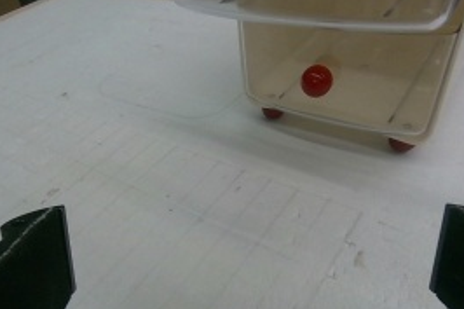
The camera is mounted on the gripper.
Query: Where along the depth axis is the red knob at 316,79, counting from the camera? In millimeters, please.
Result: about 205 mm
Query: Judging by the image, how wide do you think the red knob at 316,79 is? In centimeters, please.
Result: about 1.7 cm
